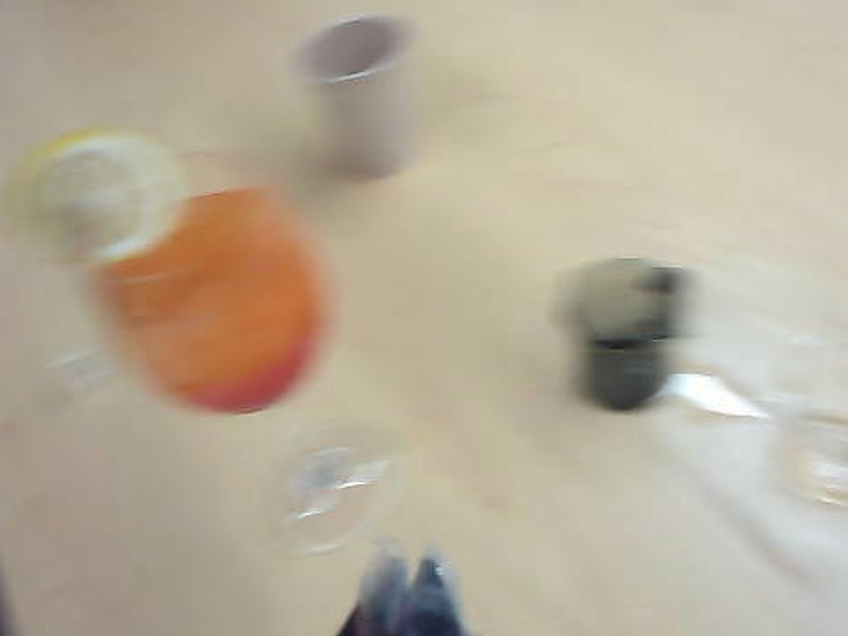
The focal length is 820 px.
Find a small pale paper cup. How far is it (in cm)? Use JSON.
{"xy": [357, 91], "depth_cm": 53.0}
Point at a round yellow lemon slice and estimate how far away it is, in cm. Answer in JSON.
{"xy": [91, 194], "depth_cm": 29.9}
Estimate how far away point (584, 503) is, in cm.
40.2
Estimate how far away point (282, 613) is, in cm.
38.9
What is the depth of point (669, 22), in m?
0.670
